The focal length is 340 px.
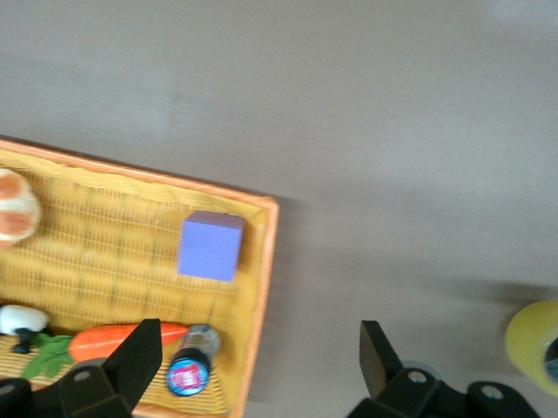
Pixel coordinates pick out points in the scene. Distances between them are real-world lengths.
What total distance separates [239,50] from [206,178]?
6.14 inches

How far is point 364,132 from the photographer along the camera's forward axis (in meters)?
0.41

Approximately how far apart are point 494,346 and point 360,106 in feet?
1.24

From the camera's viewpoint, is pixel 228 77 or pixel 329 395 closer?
pixel 228 77

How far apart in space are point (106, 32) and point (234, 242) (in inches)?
11.20

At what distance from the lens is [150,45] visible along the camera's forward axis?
39.0cm

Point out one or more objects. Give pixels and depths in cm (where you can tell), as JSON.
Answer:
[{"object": "toy carrot", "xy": [113, 340]}, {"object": "purple cube", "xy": [209, 246], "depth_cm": 35.7}, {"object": "small bottle", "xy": [190, 370], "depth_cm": 35.9}]

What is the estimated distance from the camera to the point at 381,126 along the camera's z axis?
0.41 m

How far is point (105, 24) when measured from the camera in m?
0.38

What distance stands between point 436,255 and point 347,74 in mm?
258

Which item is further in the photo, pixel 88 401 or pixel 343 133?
pixel 343 133

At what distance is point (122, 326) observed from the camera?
1.395 ft

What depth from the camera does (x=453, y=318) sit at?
0.46 meters

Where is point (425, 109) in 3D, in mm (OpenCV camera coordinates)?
(175, -127, 411)

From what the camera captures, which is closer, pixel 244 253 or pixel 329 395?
pixel 244 253

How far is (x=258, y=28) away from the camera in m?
0.39

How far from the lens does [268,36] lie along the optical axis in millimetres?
392

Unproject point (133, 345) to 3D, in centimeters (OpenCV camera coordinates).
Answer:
(-5.5, 4.9, 12.4)
